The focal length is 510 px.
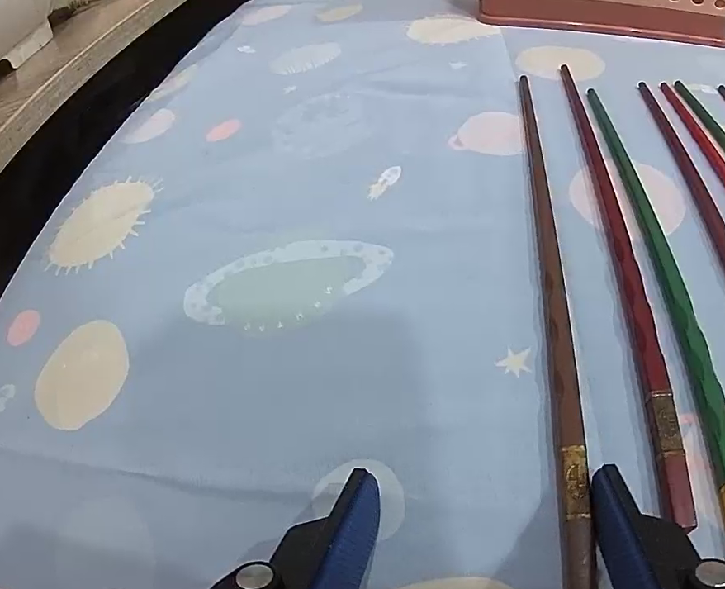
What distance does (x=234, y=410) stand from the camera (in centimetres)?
14.7

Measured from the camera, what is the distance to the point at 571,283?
0.152 metres

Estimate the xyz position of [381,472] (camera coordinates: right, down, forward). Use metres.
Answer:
(0.004, 0.046, 0.126)

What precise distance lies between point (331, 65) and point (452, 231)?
6.64 inches

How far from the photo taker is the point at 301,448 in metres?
0.135

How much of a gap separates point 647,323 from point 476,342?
5.3 cm

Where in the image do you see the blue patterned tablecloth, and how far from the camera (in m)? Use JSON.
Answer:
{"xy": [231, 205], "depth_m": 0.211}

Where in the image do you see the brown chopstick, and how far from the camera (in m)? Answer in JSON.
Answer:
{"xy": [557, 337], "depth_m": 0.140}

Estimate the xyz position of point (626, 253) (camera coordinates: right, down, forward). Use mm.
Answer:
(87, -15, 152)

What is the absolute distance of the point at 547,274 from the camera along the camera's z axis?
155mm

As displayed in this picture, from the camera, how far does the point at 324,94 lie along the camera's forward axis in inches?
10.25

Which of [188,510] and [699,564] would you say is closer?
[699,564]

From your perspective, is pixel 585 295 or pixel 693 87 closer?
pixel 585 295

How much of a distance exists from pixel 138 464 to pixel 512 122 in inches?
7.96

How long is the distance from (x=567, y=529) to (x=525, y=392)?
40 millimetres

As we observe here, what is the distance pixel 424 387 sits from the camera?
139 millimetres

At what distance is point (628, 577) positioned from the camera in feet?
0.240

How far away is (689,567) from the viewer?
2.46 inches

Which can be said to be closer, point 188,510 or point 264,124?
point 188,510
